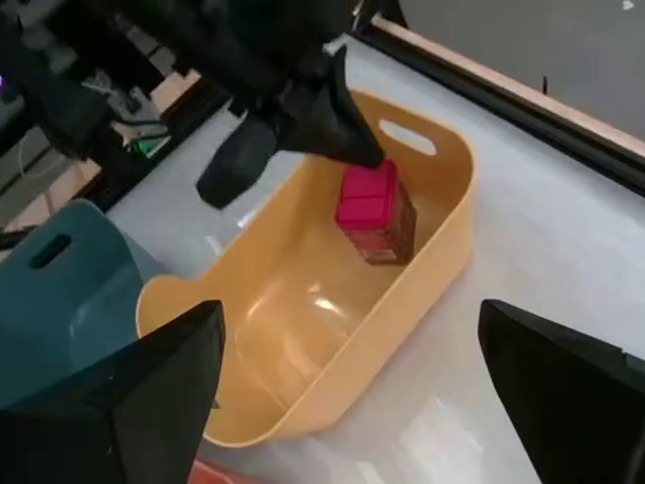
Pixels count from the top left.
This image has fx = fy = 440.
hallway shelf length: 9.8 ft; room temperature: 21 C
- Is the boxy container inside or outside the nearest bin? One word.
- inside
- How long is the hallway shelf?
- 9.8 ft
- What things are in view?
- bins, a red-lidded container, black grippers, a table
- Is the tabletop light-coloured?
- yes, it is
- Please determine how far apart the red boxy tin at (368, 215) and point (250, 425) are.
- 0.187 m.
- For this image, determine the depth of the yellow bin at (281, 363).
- 0.422 m.
